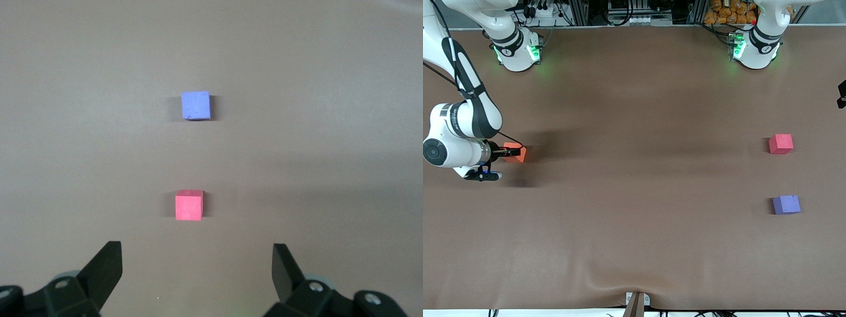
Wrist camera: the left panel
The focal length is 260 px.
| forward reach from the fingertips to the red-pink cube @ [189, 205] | 16.9 inches |
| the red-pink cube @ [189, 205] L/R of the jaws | left |
